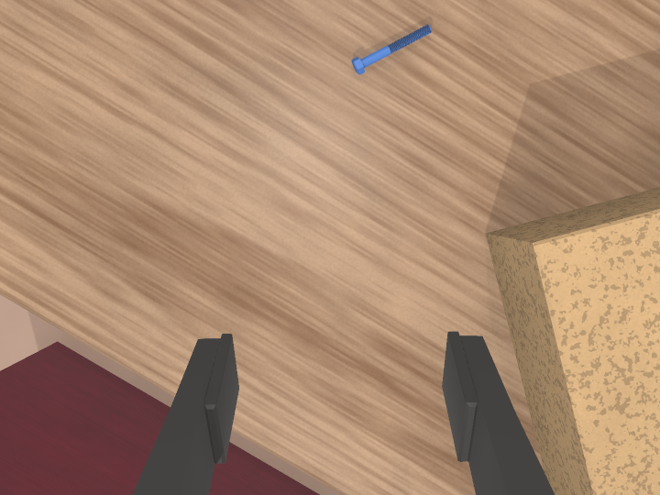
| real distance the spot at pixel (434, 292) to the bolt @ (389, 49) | 7.8 cm |
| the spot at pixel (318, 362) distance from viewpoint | 19.8 cm |
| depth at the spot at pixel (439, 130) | 19.3 cm |
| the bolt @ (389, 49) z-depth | 18.7 cm |
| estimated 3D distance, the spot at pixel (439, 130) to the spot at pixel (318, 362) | 8.5 cm |
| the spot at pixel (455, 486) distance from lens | 20.1 cm |
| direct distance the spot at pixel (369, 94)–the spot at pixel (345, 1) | 3.0 cm |
